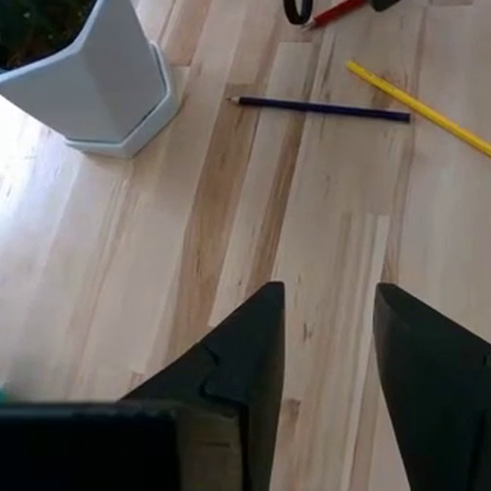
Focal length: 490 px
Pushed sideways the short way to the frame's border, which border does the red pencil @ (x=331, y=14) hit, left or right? right
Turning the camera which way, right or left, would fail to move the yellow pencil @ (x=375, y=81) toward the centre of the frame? left
